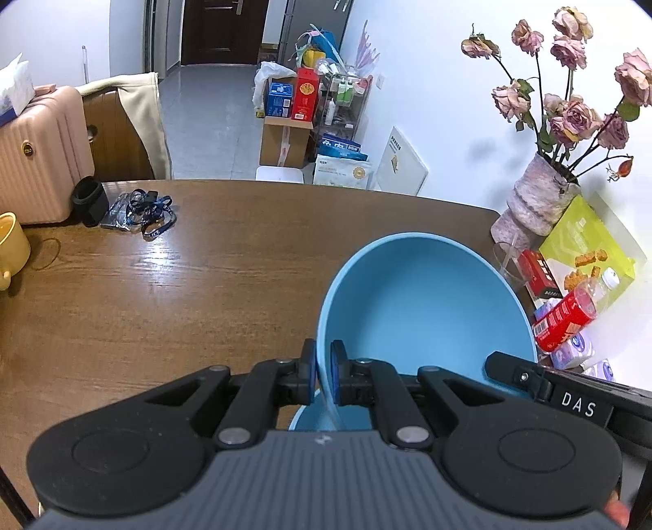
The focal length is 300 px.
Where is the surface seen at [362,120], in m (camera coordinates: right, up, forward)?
(0.246, 1.013, 1.866)

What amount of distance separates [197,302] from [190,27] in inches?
187.79

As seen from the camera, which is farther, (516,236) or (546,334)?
(516,236)

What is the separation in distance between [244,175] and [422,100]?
1.20m

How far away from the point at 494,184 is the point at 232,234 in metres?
0.75

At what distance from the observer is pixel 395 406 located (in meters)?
0.07

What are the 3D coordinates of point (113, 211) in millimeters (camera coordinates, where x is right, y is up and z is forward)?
(-390, 110, 453)

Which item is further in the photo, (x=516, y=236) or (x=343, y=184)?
(x=343, y=184)

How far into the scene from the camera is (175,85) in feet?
9.39

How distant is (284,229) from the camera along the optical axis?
52.5cm

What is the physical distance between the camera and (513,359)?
6.34 inches

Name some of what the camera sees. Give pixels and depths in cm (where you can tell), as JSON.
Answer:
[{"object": "flowers", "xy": [571, 94]}, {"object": "desk", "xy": [163, 249], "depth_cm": 44.4}]

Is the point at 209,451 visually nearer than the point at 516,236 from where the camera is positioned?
Yes

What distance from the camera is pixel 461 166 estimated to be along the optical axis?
3.061 ft

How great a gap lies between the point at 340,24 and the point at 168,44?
246.1 cm

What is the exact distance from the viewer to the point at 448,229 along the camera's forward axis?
2.090 feet

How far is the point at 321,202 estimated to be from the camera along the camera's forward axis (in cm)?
59.6

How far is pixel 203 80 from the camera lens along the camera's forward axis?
3.05 m
